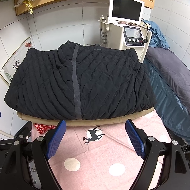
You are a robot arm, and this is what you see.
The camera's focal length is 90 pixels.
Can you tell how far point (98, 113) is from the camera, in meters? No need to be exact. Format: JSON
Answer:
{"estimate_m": 0.24}
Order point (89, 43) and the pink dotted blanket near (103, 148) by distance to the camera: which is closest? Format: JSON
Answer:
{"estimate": "pink dotted blanket near (103, 148)"}
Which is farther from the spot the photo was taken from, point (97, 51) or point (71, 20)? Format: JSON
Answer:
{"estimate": "point (71, 20)"}
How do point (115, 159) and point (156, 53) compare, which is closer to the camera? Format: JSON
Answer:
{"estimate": "point (115, 159)"}
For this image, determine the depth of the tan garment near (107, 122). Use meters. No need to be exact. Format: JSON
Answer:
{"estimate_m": 0.31}
